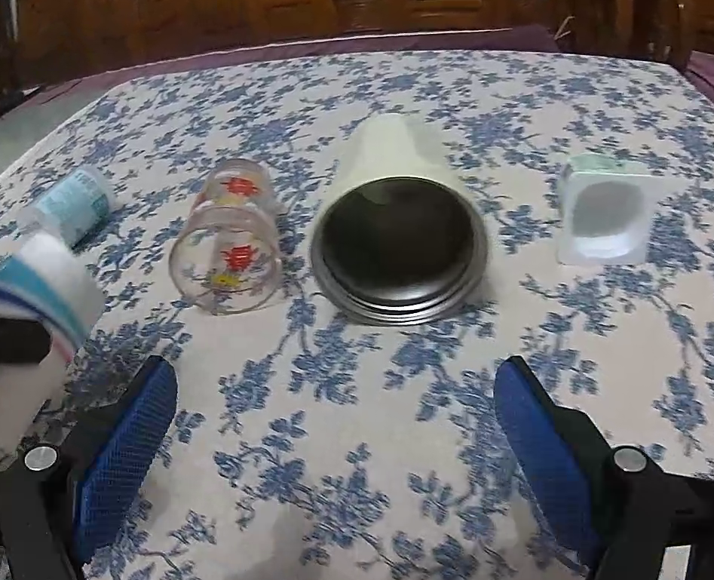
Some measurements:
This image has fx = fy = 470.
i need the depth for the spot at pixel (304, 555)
The camera is 17.1 centimetres from the spot at pixel (304, 555).

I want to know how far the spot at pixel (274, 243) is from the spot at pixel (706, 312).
They're about 27.1 centimetres apart.

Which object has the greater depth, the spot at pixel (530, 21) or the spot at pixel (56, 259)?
It would be the spot at pixel (530, 21).

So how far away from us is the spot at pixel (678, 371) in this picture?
Close to 20.5 centimetres.

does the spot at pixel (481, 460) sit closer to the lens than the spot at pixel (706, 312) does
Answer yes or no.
Yes.

